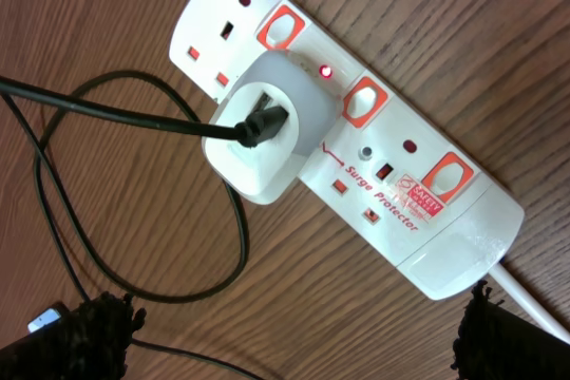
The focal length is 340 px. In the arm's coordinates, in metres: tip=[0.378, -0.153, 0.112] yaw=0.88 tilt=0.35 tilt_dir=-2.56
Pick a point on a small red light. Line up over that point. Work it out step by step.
Small red light: pixel (324, 70)
Spot straight below the gripper: (359, 201)
Error right in the image ≈ -0.021 m
Error up in the image ≈ 0.064 m
Image right, in the arm's axes = (cos(yaw), sin(yaw)) = (cos(0.88), sin(0.88)) = (0.637, 0.771)
Image up, in the arm's axes = (-sin(yaw), cos(yaw)) = (-0.771, 0.637)
Move = error right × image right + error up × image up = -0.021 × (0.637, 0.771) + 0.064 × (-0.771, 0.637) = (-0.063, 0.025) m
Goal = tip + move = (0.378, -0.153) + (-0.063, 0.025) = (0.315, -0.128) m
Length of the move = √((-0.063)² + 0.025²) = 0.068 m
Lined up before the move (within 0.02 m)? 0.068 ≥ 0.02, so no
